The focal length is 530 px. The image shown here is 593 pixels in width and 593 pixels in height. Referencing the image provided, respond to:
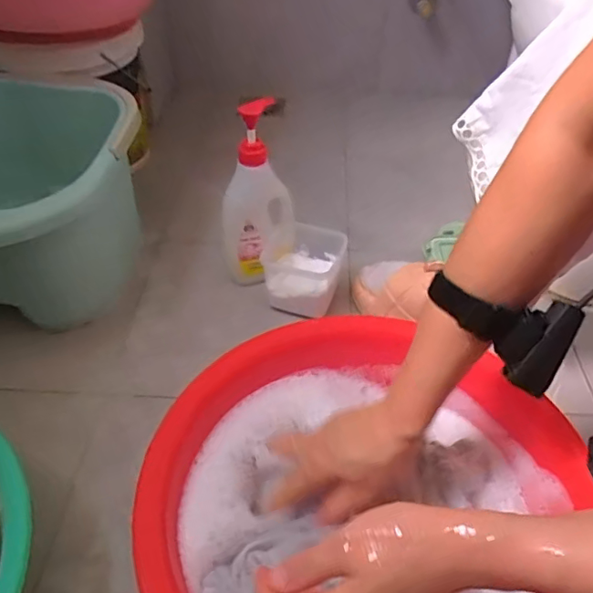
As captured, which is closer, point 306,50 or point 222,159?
point 222,159

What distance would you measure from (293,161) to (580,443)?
961 millimetres

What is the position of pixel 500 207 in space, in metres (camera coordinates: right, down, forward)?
(0.131, -0.056, 0.342)

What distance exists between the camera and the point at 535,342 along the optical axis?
0.36m

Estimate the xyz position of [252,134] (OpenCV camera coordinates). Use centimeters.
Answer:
(-5.2, -19.2, 65.0)

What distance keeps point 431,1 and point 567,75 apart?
91.5 centimetres

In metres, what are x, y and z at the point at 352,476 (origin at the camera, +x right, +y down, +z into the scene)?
(0.046, 0.148, 0.431)

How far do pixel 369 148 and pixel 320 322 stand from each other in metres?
0.85

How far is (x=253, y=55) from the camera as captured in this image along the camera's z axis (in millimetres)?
1191

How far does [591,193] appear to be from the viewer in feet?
1.07

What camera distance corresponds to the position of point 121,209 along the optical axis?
0.63 metres

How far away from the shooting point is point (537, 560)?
27.1cm

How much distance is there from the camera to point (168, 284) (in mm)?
783

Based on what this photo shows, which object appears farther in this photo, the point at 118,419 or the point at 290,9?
the point at 290,9

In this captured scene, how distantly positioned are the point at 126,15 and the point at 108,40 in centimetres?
5.1

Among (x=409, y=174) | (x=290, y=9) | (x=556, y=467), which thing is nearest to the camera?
(x=556, y=467)

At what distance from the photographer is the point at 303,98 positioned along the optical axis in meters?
1.30

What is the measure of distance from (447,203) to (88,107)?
60.4cm

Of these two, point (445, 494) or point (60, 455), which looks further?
point (60, 455)

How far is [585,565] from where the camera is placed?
0.26 meters

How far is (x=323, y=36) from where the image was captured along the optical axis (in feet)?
4.12

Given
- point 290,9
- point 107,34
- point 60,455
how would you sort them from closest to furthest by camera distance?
point 60,455
point 107,34
point 290,9

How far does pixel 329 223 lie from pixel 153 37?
533 mm
